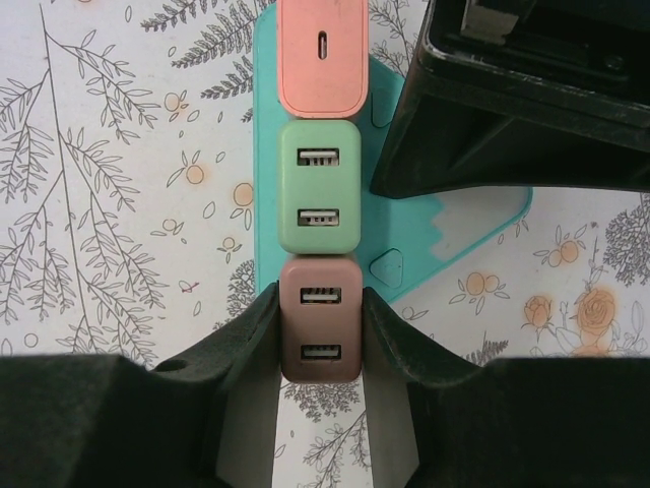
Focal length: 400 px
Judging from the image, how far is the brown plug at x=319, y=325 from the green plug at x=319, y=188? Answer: roughly 4.1cm
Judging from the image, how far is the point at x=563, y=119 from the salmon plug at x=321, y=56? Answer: roughly 6.8cm
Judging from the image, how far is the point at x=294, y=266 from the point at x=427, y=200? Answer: roughly 7.0cm
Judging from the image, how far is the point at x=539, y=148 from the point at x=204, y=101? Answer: roughly 14.3cm
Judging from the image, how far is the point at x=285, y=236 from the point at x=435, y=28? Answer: roughly 6.8cm
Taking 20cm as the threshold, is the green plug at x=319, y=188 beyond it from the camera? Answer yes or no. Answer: no
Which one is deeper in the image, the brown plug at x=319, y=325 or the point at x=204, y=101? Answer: the point at x=204, y=101
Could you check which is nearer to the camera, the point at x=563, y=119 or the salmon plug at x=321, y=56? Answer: the point at x=563, y=119
